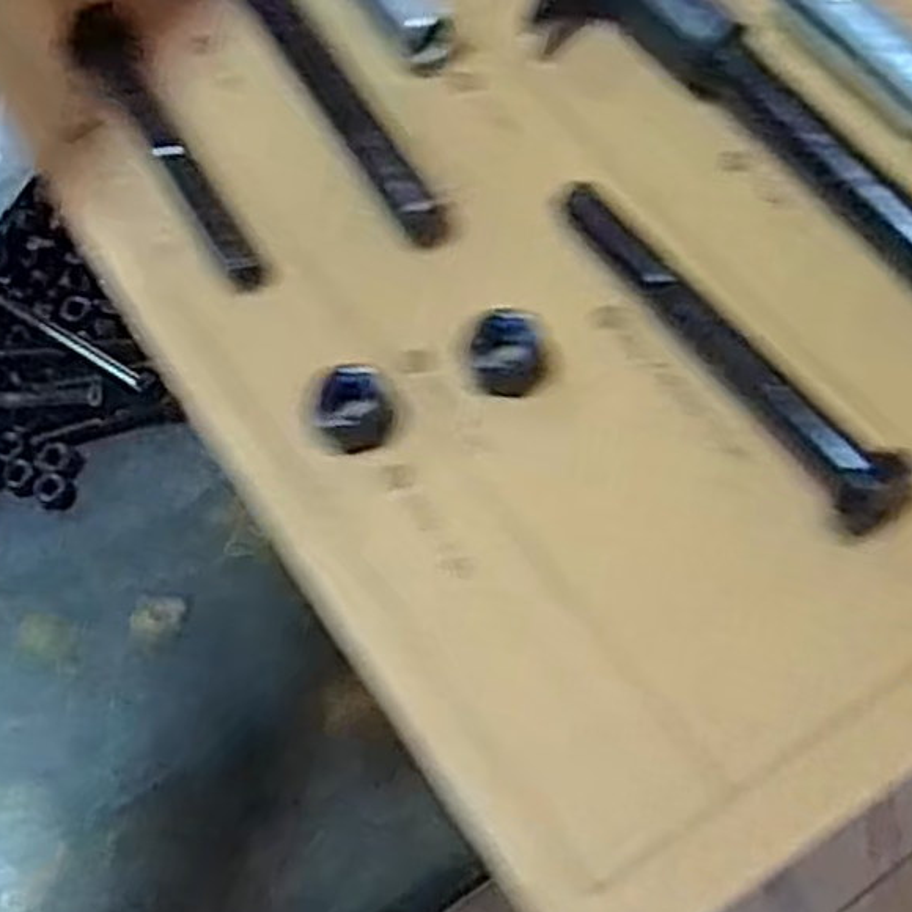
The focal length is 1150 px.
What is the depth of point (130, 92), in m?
0.25
